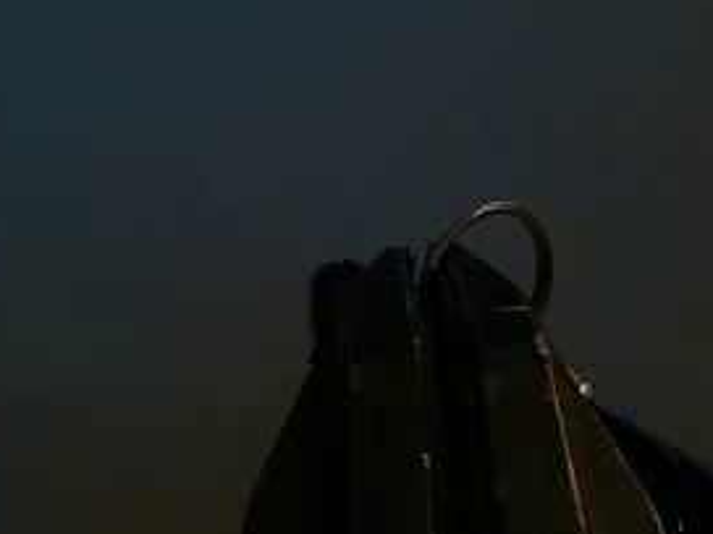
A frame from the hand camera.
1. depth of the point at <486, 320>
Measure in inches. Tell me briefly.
The range from the camera to the point at <486, 320> is 3.5in.
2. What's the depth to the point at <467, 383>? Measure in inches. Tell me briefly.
In camera coordinates, the point at <467, 383> has a depth of 3.4in.
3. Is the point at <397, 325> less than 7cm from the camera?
no
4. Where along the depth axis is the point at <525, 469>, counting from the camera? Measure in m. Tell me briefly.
The point at <525, 469> appears at a camera distance of 0.078m.
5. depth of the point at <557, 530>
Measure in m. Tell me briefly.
The distance from the camera to the point at <557, 530> is 0.074m.
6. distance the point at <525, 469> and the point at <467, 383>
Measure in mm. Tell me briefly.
The estimated distance from the point at <467, 383> to the point at <525, 469> is 10mm.
